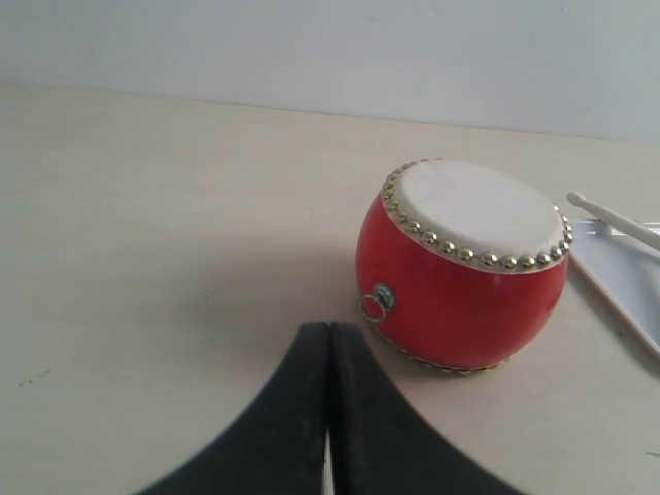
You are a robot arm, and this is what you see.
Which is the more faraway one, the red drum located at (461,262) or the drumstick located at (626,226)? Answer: the drumstick
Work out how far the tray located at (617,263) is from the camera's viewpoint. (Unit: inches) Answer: 19.1 in
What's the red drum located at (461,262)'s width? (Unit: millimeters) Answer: 130 mm
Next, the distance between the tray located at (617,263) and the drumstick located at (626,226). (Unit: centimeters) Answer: 5.0 cm
